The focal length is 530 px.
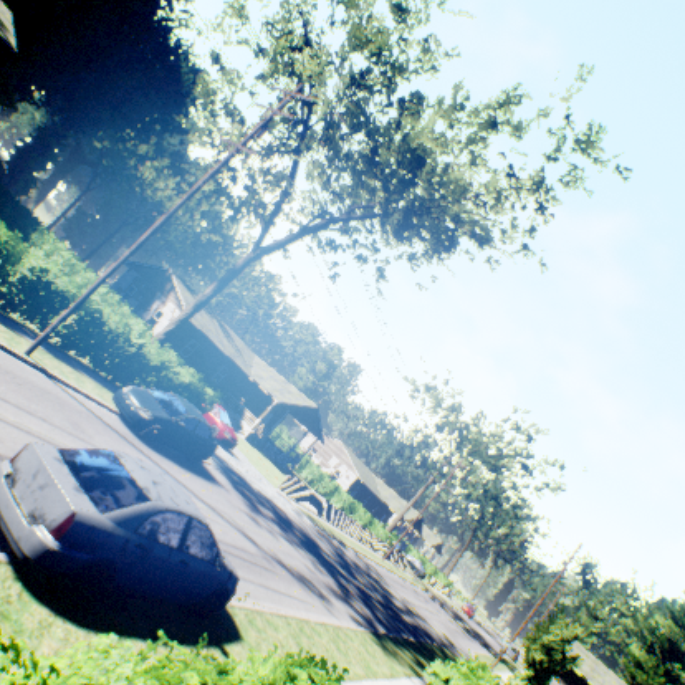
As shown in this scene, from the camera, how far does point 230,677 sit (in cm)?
451

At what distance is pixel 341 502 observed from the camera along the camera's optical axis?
2294 inches

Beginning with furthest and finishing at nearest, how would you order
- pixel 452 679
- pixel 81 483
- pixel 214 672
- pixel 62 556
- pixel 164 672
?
pixel 452 679
pixel 81 483
pixel 62 556
pixel 214 672
pixel 164 672

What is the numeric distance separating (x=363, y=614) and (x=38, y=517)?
17.8m

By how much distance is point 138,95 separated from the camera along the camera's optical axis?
5191cm

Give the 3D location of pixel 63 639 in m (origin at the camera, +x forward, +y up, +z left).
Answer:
(6.07, -3.41, 3.21)

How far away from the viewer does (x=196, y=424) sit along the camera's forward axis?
19548mm

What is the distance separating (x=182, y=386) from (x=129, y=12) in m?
41.6

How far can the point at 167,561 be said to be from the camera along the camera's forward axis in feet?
25.8

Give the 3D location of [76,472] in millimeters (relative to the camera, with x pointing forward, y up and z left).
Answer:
(7203, -1771, 3637)

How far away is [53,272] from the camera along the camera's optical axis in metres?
17.6

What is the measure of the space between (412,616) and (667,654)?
147ft

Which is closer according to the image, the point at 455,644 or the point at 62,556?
the point at 62,556

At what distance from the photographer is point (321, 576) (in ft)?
70.0

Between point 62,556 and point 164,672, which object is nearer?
point 164,672

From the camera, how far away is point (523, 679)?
41.8 meters

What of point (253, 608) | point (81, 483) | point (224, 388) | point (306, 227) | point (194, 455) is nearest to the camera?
point (81, 483)

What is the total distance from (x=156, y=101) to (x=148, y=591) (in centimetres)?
5189

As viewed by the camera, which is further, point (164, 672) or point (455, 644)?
point (455, 644)

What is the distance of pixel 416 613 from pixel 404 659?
17030mm

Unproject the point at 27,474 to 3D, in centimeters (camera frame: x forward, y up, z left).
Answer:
(690, -172, 414)

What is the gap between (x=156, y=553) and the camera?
760 cm

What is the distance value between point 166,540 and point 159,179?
76.1 meters
